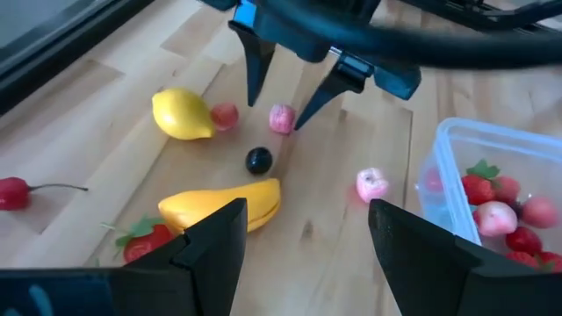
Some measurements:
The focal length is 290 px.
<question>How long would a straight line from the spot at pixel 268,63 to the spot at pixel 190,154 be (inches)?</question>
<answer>4.3</answer>
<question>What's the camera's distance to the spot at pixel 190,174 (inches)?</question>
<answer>9.7</answer>
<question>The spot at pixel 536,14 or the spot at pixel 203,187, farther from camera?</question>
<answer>spot at pixel 536,14</answer>
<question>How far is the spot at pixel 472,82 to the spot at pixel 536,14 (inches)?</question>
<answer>7.9</answer>
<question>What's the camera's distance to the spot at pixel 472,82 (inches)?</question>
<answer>16.2</answer>
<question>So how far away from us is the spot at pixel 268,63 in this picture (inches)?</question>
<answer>10.3</answer>
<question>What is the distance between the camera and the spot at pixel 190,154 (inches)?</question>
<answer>10.1</answer>
